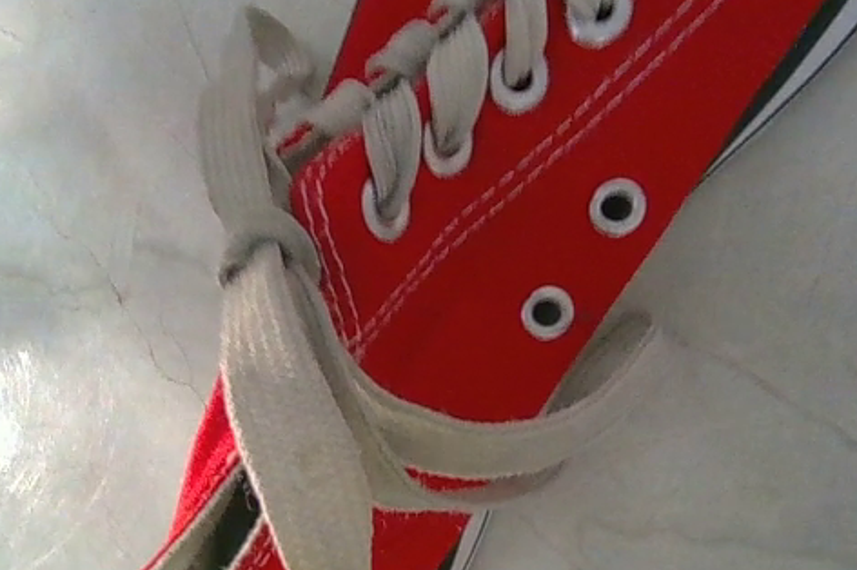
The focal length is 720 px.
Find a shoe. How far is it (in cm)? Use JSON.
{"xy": [449, 220], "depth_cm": 11.1}
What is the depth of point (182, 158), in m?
0.21
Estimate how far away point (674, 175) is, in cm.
10.8
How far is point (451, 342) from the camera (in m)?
0.11
